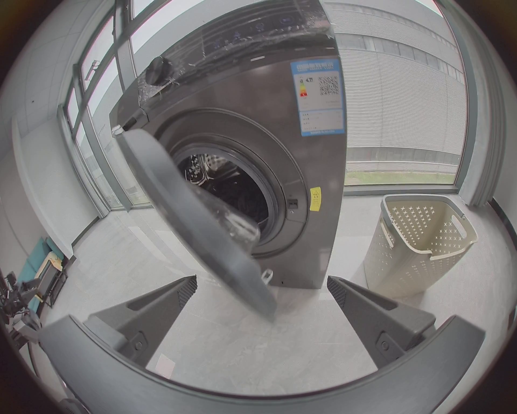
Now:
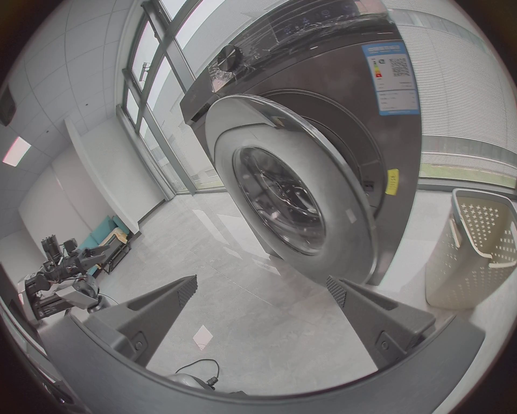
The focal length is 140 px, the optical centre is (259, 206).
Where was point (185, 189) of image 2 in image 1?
[120, 205]
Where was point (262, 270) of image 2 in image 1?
[206, 288]
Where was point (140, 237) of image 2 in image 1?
[76, 263]
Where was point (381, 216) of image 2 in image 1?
[307, 230]
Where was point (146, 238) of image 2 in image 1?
[82, 264]
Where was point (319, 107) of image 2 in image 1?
[240, 128]
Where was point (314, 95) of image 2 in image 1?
[235, 114]
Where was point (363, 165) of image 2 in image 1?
[285, 184]
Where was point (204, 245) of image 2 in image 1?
[142, 268]
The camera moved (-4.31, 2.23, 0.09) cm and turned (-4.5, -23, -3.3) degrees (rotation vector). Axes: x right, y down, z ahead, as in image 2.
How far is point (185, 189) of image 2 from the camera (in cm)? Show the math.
In image 1: (120, 205)
Lens distortion: too large to triangulate
Estimated depth ≈ 291.3 cm
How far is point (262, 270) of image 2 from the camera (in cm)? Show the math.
In image 1: (206, 288)
Lens distortion: too large to triangulate
Estimated depth ≈ 71.9 cm
